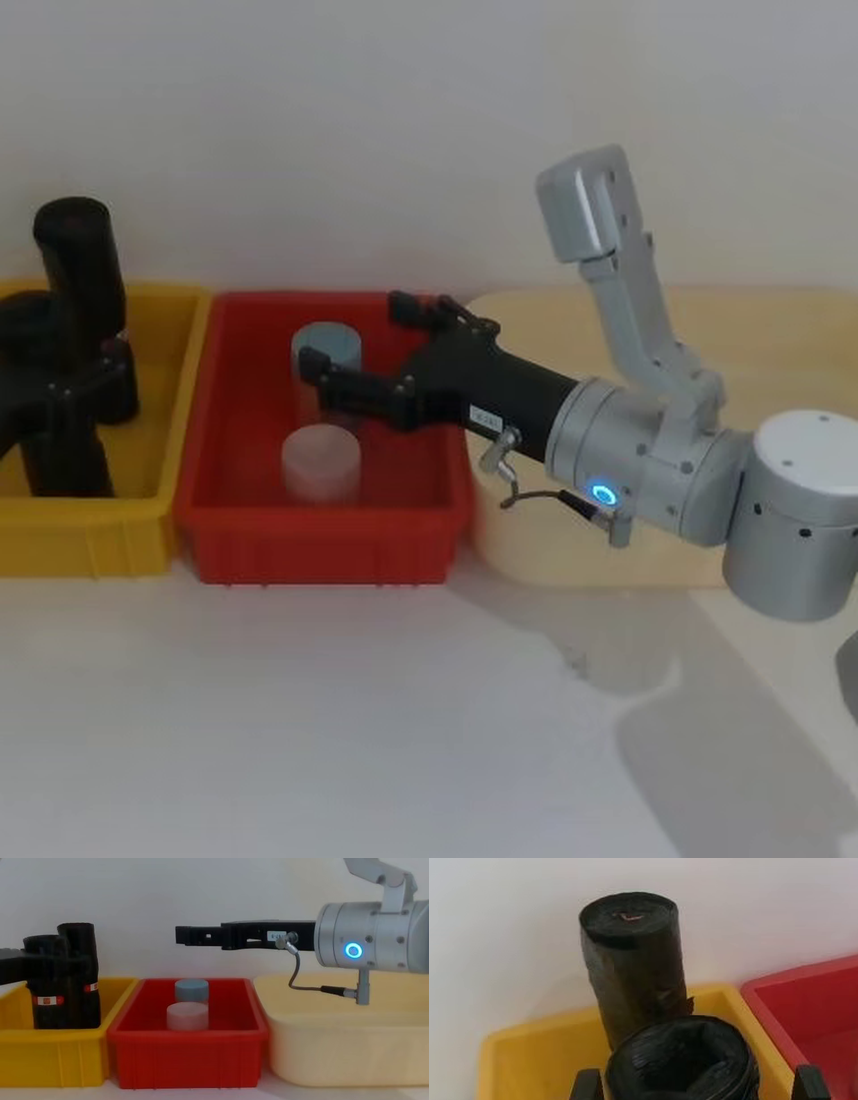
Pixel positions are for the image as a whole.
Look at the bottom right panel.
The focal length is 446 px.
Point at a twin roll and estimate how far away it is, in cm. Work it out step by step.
Location: (630, 952)
Edge pixels: (588, 975), (682, 962)
Apparent size = √((682 − 588)² + (975 − 962)²) = 95 px
Real size ≈ 4.5 cm
Distance = focal length × real size / apparent size = 446 × 4.5 / 95 = 21.1 cm
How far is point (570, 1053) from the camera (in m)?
0.32
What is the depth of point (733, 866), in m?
0.28
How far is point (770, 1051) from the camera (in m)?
0.28
